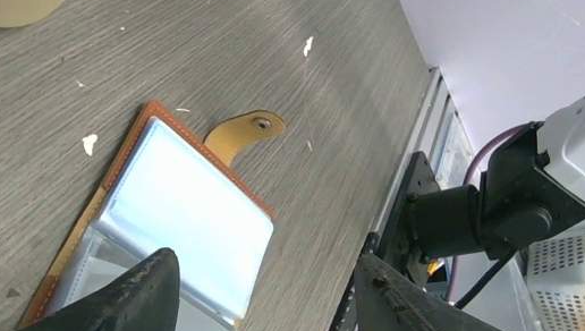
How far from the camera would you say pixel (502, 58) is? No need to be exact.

Somewhere near 67 cm.

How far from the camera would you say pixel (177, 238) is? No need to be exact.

23 cm.

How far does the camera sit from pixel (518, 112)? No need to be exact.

Estimated at 70 cm.

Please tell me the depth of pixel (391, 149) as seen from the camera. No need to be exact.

50 cm from the camera.

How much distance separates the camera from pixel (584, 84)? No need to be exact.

The camera is 65 cm from pixel (584, 84).

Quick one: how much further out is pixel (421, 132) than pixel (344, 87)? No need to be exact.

14 cm, approximately.

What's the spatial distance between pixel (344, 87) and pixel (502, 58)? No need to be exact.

33 cm

